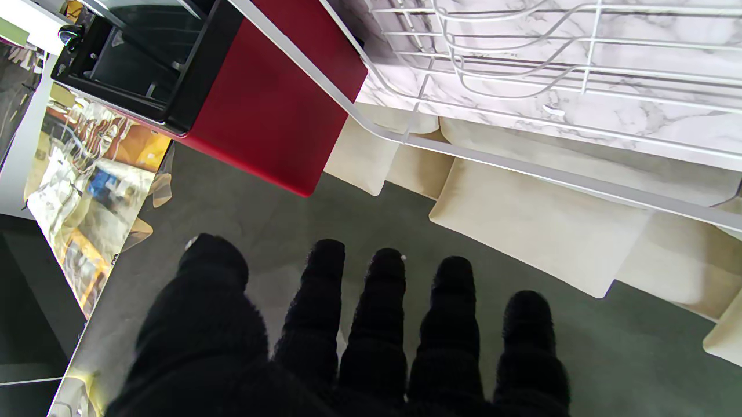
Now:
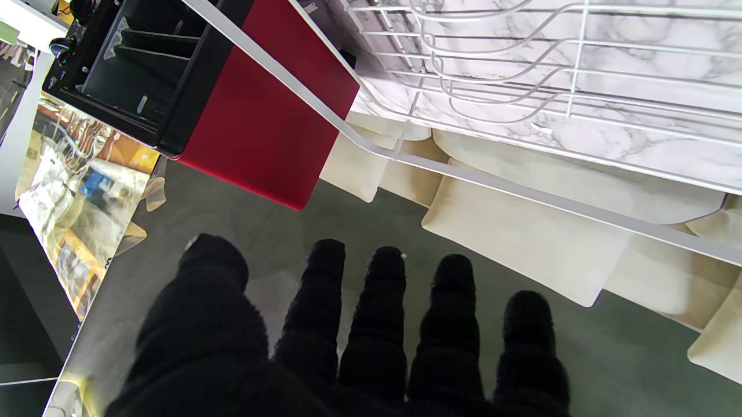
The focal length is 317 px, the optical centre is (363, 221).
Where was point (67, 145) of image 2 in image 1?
[74, 145]
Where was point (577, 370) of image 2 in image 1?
[589, 363]
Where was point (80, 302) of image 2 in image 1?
[86, 300]
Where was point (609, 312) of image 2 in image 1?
[621, 303]
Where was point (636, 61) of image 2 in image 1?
[655, 29]
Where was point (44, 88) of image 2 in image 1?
[52, 78]
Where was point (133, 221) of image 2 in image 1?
[140, 217]
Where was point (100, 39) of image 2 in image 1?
[108, 27]
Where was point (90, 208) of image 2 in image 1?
[96, 207]
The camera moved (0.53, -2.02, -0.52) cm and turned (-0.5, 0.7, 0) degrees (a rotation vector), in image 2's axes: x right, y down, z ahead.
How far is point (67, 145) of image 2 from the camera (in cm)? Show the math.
In image 1: (74, 145)
Lens distortion: small
With the camera's turn undone = (74, 145) rotated by (0.5, -0.7, 0) degrees = (66, 141)
Parallax in y = 141 − 145 = -4 px, too small to triangulate
Depth by eye ≈ 196.7 cm
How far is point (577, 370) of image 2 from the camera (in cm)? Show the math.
In image 1: (589, 363)
Lens distortion: small
With the camera's turn undone = (589, 363) rotated by (0.5, -0.7, 0) degrees = (582, 358)
Parallax in y = 358 − 370 = -12 px
Pixels from centre = 358 − 221 = 137 px
Depth = (focal length × move down − pixels from centre × move ahead) ÷ parallax = (317 × (-2.02) − 137 × (-0.52)) ÷ (-12) = (-640.34 − (-71.24)) ÷ (-12) = -569.1 ÷ (-12) = 47.4 cm
